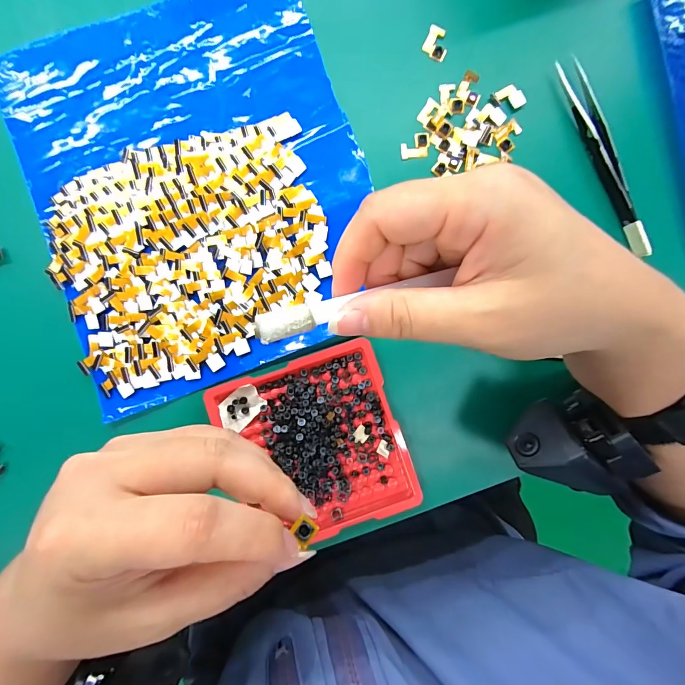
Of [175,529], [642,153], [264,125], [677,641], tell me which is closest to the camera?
[175,529]

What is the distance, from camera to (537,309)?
0.117m

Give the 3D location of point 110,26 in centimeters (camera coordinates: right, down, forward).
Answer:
(-14.3, -19.5, 22.4)

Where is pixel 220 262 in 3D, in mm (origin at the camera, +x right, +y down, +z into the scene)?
(-73, -48, 216)

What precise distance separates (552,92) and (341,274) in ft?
0.684

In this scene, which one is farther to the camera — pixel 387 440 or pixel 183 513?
pixel 387 440

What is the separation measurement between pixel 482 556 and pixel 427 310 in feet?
0.705

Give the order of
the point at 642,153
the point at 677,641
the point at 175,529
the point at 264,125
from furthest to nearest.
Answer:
the point at 642,153 > the point at 264,125 > the point at 677,641 > the point at 175,529

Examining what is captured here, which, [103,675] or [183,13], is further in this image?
[183,13]

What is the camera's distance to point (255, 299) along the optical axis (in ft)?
0.711

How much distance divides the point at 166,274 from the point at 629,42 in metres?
0.338

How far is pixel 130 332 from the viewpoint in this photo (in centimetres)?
21.3

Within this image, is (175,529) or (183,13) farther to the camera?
(183,13)

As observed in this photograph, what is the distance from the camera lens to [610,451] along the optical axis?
0.528ft

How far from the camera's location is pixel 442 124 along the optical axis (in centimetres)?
22.0

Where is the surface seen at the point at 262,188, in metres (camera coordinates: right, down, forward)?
(-0.048, -0.093, 0.218)

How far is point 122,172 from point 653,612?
14.33 inches

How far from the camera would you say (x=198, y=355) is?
21.1 cm

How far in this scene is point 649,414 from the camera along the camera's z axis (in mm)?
157

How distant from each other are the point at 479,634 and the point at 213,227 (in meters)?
0.275

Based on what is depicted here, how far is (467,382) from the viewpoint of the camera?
22.3cm

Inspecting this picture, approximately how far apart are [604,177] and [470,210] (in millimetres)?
173

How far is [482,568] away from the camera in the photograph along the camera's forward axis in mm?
242
